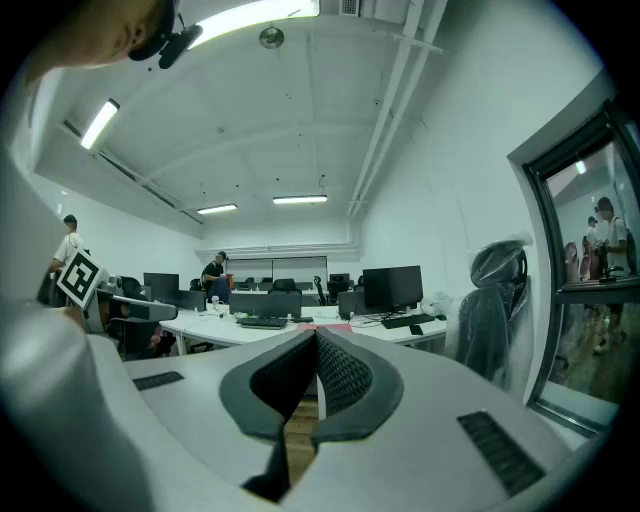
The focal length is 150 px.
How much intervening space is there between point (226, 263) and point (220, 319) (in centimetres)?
425.0

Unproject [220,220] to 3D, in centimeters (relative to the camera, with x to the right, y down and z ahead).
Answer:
(-337.8, -115.5, 463.0)

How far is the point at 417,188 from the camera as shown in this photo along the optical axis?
5.199 feet

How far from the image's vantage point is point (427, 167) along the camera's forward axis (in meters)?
1.33

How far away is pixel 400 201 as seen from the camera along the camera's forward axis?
6.731 feet

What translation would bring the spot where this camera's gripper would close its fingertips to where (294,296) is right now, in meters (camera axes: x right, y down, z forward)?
(-0.233, 0.374, 1.367)

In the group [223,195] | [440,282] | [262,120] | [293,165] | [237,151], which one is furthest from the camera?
[223,195]

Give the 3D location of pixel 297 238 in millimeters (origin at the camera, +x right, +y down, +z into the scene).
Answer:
(-610, -450, 4358)

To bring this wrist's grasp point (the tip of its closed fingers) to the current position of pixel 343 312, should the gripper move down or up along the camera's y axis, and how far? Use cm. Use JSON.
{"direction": "down", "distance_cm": 52.4}

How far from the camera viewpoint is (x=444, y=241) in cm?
123.4

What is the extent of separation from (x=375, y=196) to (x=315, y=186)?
1499mm

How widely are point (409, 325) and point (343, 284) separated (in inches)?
101.47

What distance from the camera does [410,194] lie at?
1766 mm

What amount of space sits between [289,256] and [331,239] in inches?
57.99

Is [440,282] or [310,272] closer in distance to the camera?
[440,282]

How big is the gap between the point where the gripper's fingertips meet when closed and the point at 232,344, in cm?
110.5

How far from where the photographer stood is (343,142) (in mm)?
2351

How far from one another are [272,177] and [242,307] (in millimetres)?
2948

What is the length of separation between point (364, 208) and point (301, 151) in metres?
2.19

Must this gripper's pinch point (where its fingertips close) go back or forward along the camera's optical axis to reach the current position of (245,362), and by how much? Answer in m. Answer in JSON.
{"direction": "back", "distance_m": 0.053}

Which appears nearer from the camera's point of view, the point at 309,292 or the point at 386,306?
the point at 386,306

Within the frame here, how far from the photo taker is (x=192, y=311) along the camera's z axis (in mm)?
1470

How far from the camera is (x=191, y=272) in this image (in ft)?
13.10

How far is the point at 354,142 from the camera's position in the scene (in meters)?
2.35

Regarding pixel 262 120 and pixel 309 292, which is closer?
pixel 262 120

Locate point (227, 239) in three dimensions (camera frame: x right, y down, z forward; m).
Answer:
(-2.982, -0.474, 4.519)

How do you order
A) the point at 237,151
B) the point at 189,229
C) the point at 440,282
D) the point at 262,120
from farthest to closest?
1. the point at 189,229
2. the point at 237,151
3. the point at 262,120
4. the point at 440,282
